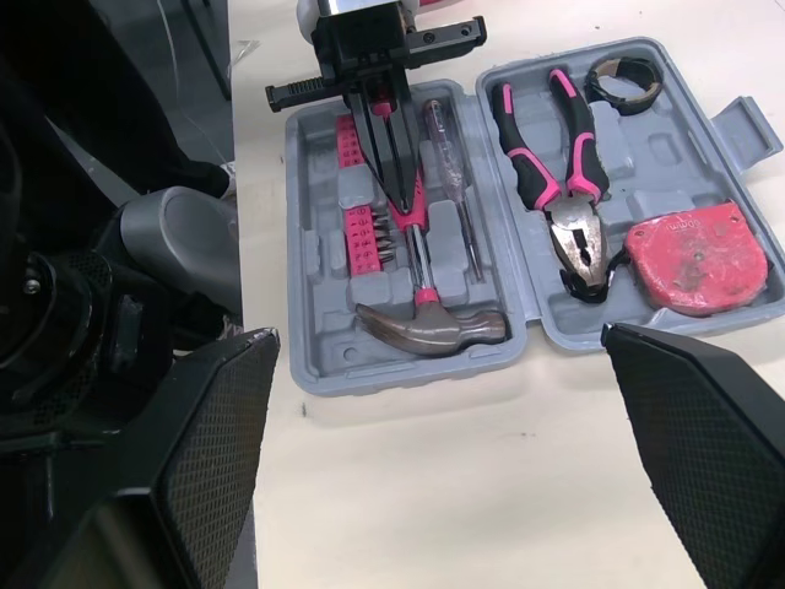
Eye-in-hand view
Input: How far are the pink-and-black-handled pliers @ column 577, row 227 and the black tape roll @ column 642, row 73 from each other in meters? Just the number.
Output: 0.130
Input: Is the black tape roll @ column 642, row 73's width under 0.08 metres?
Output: yes
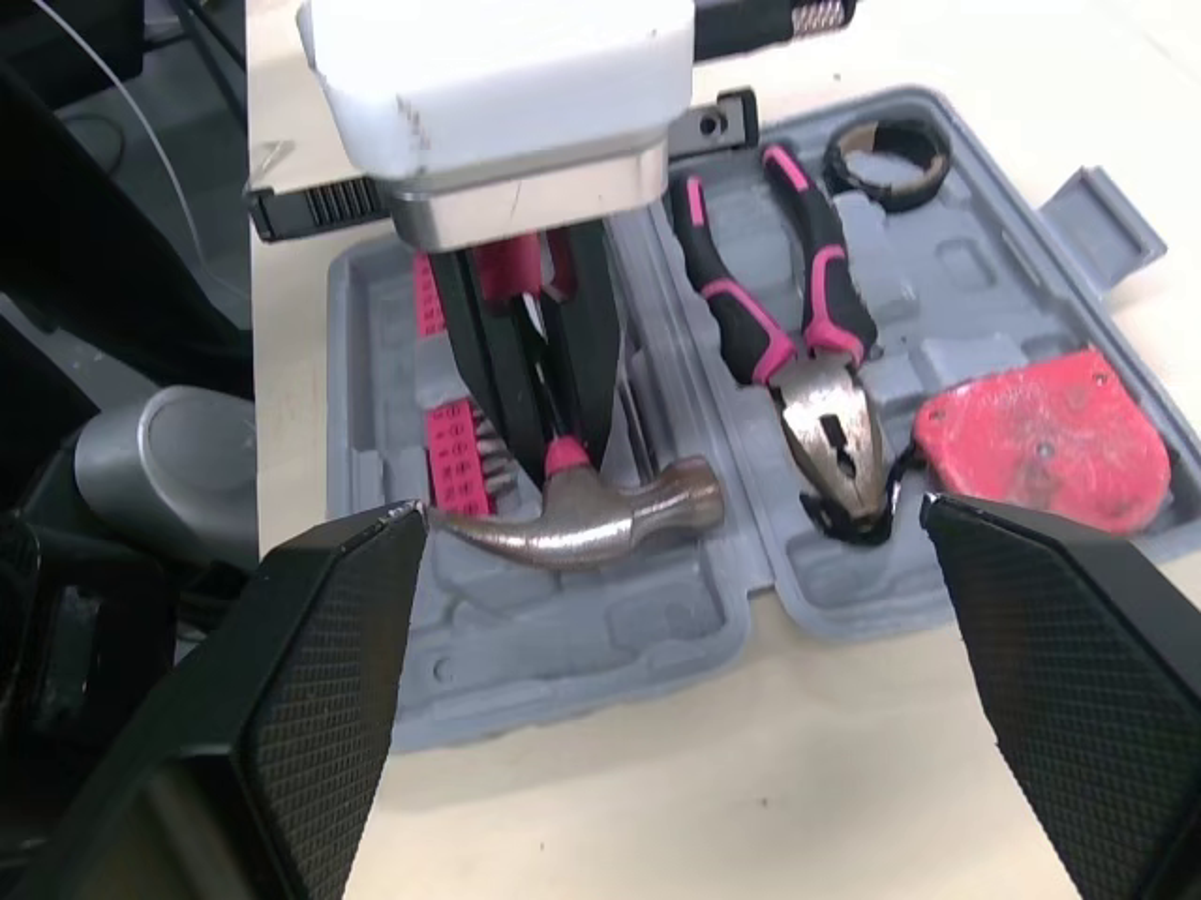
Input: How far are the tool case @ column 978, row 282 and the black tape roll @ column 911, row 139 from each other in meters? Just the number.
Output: 0.072
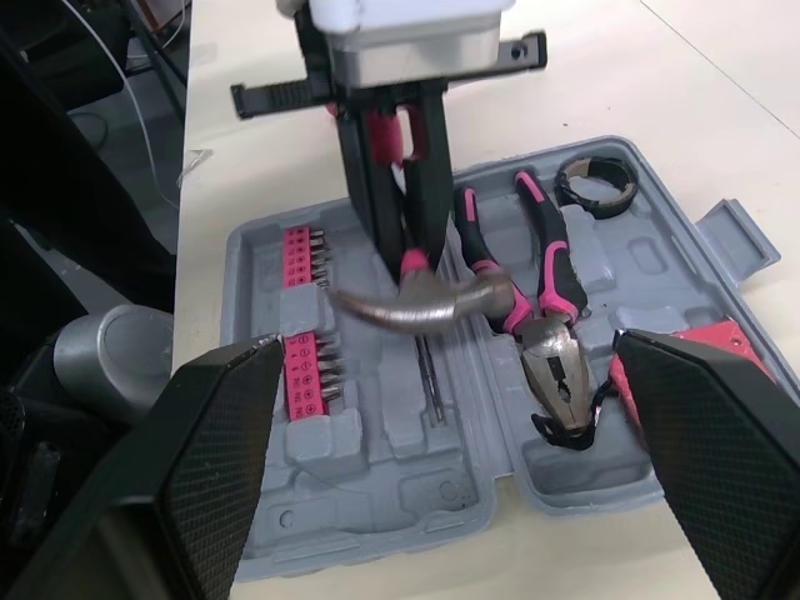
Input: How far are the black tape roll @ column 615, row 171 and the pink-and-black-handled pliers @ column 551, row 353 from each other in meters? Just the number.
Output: 0.128
